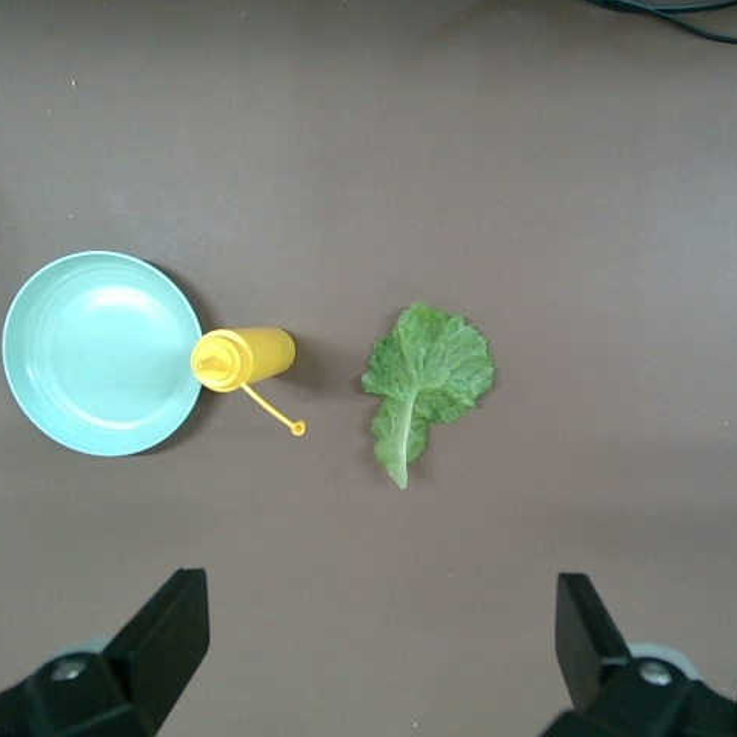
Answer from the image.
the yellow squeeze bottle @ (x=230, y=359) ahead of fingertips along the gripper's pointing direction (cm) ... 28.2
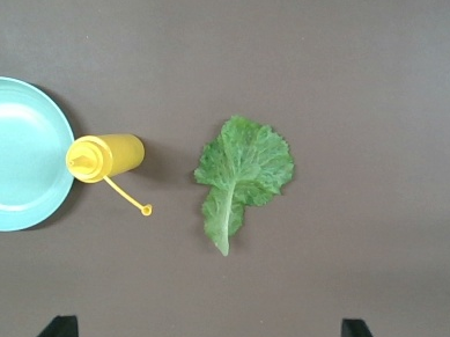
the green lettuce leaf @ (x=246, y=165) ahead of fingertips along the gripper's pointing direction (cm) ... 41.2
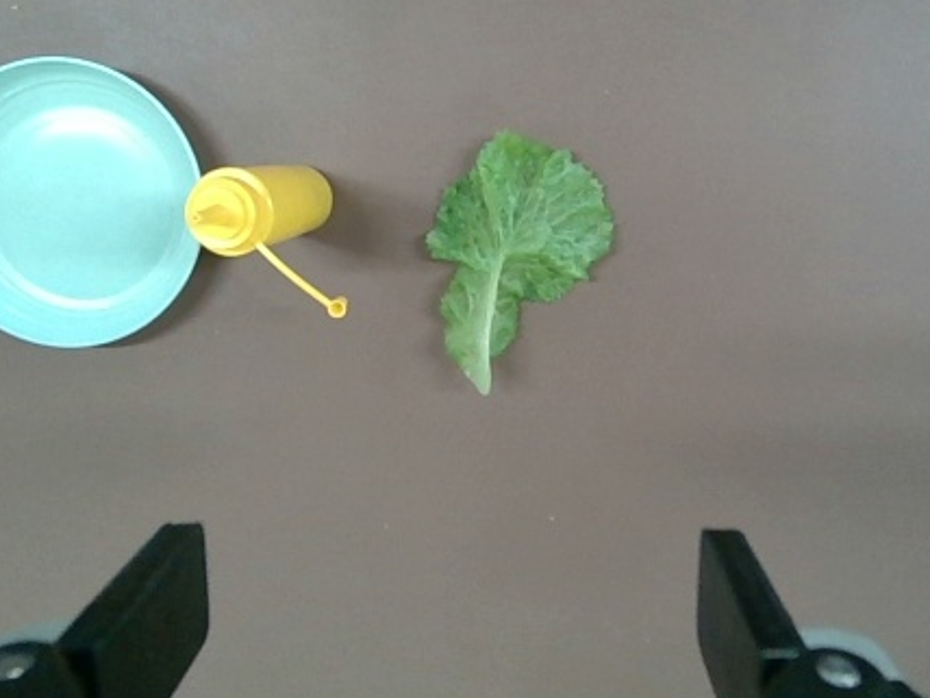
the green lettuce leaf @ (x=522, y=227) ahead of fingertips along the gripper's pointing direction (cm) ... 41.2
